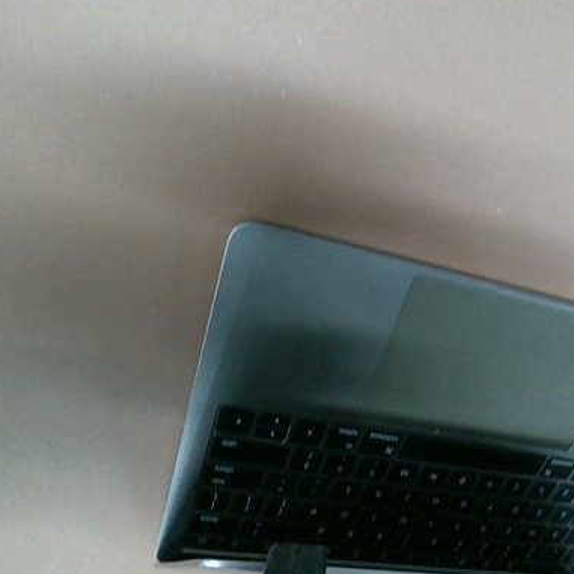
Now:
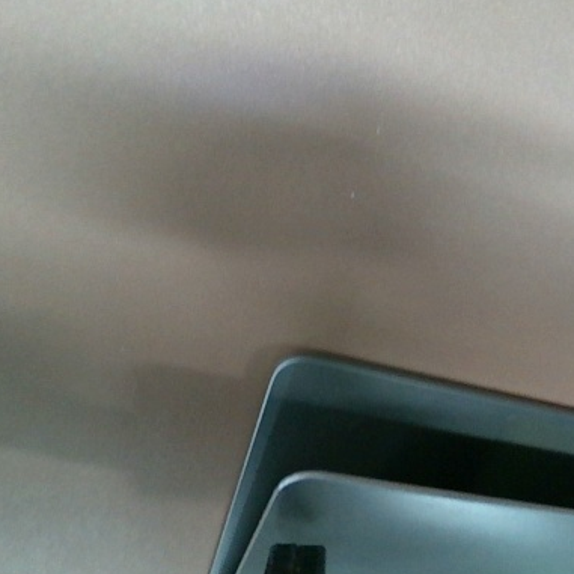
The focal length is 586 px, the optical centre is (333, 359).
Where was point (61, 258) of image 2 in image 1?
[70, 141]
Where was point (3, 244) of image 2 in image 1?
[27, 130]
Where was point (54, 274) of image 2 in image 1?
[65, 154]
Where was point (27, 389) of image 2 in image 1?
[44, 249]
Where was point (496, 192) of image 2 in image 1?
[392, 92]
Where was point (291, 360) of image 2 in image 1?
[245, 226]
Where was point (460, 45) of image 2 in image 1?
out of view
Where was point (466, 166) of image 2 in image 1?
[368, 72]
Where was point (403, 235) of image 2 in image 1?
[324, 126]
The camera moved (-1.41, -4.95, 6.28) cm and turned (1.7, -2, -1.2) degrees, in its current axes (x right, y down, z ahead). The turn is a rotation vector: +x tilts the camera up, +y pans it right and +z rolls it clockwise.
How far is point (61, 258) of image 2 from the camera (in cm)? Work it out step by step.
In image 1: (70, 141)
Lens distortion: small
With the camera's turn undone = (70, 141) rotated by (-1.7, 2, 1.2) degrees = (101, 159)
Parallax in y = 159 - 258 = -99 px
Pixels from centre = 159 - 359 = -200 px
Depth = (focal length * move down - pixels from centre * move ahead) / parallax = (586 * (-4.95) - (-200) * 6.28) / (-99) = (-2900.7 - (-1256)) / (-99) = -1644.7 / (-99) = 16.6 cm
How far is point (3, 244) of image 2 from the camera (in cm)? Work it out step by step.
In image 1: (27, 130)
Lens distortion: small
With the camera's turn undone = (27, 130) rotated by (-1.7, 2, 1.2) degrees = (60, 148)
Parallax in y = 148 - 244 = -96 px
Pixels from centre = 148 - 359 = -211 px
Depth = (focal length * move down - pixels from centre * move ahead) / parallax = (586 * (-4.95) - (-211) * 6.28) / (-96) = (-2900.7 - (-1325.08)) / (-96) = -1575.62 / (-96) = 16.4 cm
